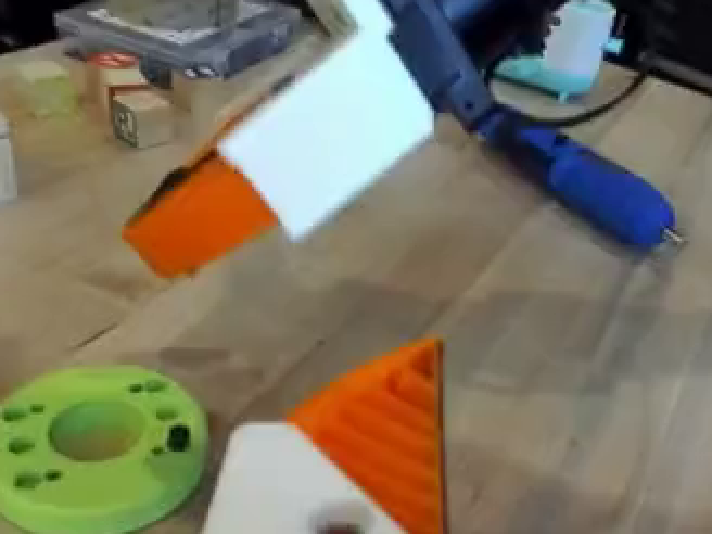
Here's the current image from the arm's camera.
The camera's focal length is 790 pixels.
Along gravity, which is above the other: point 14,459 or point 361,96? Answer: point 361,96
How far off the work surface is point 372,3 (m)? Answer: 0.207
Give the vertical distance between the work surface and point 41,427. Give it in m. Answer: 0.020
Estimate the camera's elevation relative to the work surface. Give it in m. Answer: 0.278
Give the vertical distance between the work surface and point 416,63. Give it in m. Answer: 0.193
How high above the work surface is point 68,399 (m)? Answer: 0.019
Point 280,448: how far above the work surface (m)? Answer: 0.190
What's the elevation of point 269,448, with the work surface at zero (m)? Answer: 0.190
